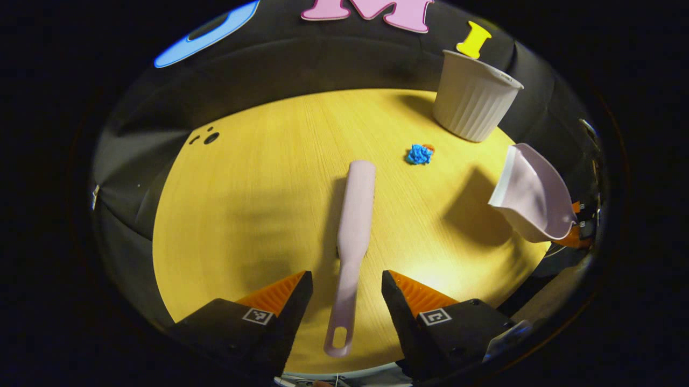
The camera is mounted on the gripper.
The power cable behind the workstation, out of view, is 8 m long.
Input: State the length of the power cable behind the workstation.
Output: 8 m
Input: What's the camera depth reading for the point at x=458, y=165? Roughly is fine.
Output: Looks like 30 cm.
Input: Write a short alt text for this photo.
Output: Robot gripper above a round yellow table
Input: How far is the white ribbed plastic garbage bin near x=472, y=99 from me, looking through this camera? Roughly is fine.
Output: It's about 26 cm away.
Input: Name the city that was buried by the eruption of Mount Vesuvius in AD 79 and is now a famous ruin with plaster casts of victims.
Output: Pompeii
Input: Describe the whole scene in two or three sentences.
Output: A fisheye view shows a round yellow wood-grain tabletop surrounded by black material with colourful letters on it. A long pale pink tool lies between two black and orange gripper fingers, with a ribbed white container, a pale scoop-like piece and a small crumpled blue item further away on the right.
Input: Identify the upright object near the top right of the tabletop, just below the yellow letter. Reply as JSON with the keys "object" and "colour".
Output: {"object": "ribbed plastic bin", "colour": "white"}
